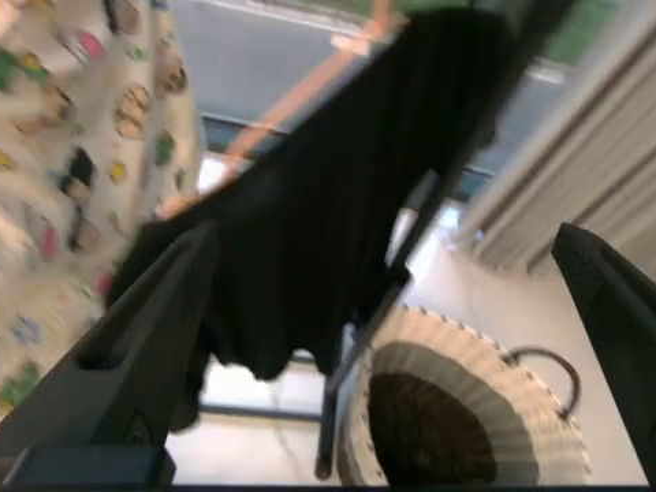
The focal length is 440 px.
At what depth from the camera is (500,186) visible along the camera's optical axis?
1.108 m

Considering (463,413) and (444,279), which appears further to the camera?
(444,279)

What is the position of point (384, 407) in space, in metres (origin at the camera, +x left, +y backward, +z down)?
(-0.143, -1.092, 0.406)

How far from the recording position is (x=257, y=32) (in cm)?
106.5

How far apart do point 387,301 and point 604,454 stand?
102.0cm

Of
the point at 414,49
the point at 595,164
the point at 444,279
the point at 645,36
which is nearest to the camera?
the point at 414,49

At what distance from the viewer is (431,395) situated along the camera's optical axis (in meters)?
1.045

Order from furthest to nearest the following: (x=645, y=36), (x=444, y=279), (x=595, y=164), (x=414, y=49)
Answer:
(x=444, y=279)
(x=595, y=164)
(x=645, y=36)
(x=414, y=49)

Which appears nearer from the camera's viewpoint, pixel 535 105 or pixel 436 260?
pixel 535 105

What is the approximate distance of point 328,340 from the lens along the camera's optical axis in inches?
25.97

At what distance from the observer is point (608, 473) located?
1.114m

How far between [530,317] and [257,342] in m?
1.073

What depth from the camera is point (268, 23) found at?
3.402ft

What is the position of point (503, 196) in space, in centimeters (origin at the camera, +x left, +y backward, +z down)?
(-45.7, -112.2, -12.9)

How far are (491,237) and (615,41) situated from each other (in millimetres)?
623

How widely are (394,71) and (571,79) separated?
73.2 cm

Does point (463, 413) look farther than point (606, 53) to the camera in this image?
Yes

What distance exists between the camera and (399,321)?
861 mm

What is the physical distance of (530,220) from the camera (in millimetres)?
1161

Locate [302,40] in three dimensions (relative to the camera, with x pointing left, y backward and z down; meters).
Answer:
(0.060, -1.067, -0.496)

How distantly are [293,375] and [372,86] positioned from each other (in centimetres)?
96.9

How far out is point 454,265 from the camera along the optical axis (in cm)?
137.3

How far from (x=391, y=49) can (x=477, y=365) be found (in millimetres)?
749
